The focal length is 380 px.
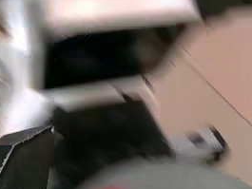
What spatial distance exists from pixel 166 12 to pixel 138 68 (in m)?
0.036

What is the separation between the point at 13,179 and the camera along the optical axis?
0.241ft

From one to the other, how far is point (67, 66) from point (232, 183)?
5.4 cm

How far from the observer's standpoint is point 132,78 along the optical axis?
13.4 centimetres

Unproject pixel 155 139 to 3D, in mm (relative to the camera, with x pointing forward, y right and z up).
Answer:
(128, 10, -15)

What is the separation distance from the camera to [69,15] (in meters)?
0.085

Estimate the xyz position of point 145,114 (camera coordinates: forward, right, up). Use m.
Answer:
(0.135, 0.007, -0.007)

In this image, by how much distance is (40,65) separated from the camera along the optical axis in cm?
10.3

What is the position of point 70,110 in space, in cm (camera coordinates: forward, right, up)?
(13.5, -1.9, -0.6)

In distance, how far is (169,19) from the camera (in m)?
0.093

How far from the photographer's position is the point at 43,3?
85mm

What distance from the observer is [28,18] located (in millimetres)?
89

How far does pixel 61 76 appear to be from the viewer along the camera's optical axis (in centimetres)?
11.4

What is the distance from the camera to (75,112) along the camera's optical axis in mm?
135

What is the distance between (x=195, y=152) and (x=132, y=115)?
30 mm
